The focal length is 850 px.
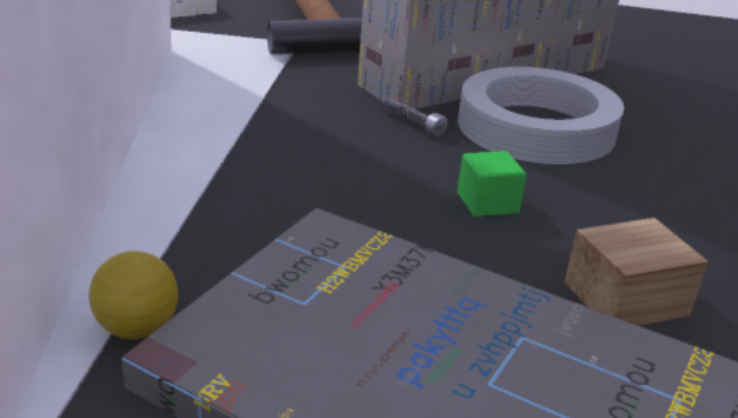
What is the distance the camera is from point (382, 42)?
61.3cm

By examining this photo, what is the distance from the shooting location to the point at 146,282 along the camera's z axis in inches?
14.20

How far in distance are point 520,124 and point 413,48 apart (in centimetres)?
9.6

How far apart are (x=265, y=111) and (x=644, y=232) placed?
0.926 feet

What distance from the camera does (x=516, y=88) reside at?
635 millimetres

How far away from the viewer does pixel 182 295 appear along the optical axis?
41.4 cm

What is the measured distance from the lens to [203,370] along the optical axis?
345 mm

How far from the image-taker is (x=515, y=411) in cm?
34.1

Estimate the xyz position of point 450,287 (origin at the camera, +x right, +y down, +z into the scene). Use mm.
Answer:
(38, 37, 409)

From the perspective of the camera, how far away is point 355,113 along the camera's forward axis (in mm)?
611

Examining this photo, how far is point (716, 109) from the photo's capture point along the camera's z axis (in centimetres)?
65.8

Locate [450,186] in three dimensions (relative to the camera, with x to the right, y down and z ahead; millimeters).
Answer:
(49, -14, 528)

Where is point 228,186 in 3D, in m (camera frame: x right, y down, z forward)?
(-0.085, -0.013, 0.509)

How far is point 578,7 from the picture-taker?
26.22 inches
